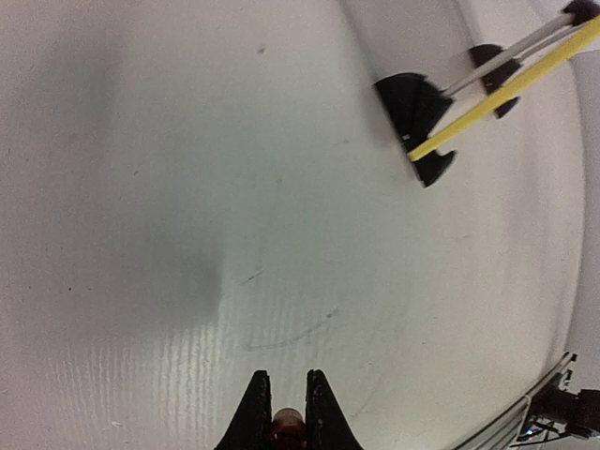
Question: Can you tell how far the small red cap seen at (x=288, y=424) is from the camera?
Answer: approx. 7.0 cm

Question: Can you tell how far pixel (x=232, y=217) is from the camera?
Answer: approx. 15.2 cm

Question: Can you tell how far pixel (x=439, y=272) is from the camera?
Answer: approx. 22.7 cm

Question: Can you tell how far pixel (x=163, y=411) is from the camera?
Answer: approx. 13.5 cm

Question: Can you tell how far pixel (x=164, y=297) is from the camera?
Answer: approx. 13.7 cm

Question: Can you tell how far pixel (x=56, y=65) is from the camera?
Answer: approx. 10.8 cm

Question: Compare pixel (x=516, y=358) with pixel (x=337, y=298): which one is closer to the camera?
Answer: pixel (x=337, y=298)

